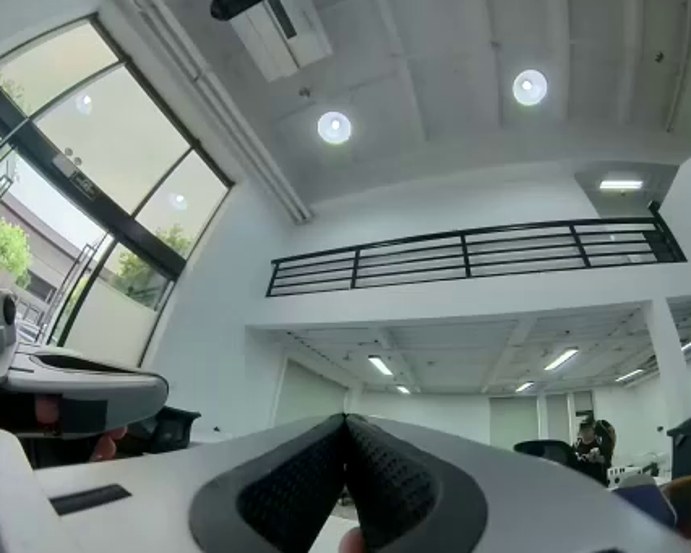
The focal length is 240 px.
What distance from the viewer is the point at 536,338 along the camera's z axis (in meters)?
2.75

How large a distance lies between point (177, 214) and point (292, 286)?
1902 mm

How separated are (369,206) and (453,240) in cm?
164.4

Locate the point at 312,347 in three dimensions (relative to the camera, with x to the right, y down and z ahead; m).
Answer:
(-0.625, 1.324, 4.385)

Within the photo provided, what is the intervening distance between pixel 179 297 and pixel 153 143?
2.11m

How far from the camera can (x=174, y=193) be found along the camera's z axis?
282.5 cm

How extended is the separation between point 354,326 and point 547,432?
6.13 metres

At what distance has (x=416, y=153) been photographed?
4.02m

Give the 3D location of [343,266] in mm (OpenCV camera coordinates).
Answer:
(-35, -141, 3482)

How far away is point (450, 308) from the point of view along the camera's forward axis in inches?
94.27

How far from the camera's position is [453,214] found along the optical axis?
3.31m

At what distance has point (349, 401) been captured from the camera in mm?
6170

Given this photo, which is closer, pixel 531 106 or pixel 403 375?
pixel 531 106

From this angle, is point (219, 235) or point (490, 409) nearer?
point (219, 235)

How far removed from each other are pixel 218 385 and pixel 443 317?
284.8cm

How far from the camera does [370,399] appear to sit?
6.41 m

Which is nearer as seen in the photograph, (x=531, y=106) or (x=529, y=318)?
(x=529, y=318)

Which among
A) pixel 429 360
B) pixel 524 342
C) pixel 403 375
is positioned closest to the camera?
pixel 524 342

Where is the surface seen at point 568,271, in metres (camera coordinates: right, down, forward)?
(2.333, -0.100, 2.029)

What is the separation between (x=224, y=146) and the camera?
10.527ft

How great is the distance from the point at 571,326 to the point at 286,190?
4.67 metres

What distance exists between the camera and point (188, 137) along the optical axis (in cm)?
300.5

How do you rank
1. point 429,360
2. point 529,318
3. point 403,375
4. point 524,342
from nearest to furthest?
point 529,318
point 524,342
point 429,360
point 403,375
